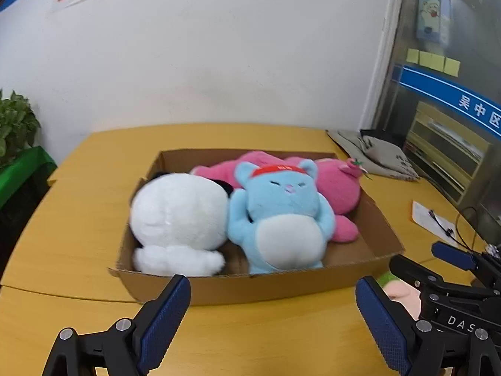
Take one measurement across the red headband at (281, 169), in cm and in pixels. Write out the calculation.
Actual size ≈ 7.7 cm
Endpoints: (253, 171), (302, 168)
Size in pixels = sqrt((302 - 253)^2 + (171 - 168)^2) = 49 px
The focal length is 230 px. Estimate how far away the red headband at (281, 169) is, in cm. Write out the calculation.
Depth = focal length * actual size / size in pixels = 230 * 7.7 / 49 = 36.1 cm
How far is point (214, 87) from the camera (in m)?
0.788
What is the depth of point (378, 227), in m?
0.432
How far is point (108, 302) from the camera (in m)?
0.266
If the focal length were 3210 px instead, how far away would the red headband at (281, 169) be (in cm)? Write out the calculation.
Depth = focal length * actual size / size in pixels = 3210 * 7.7 / 49 = 504.4 cm
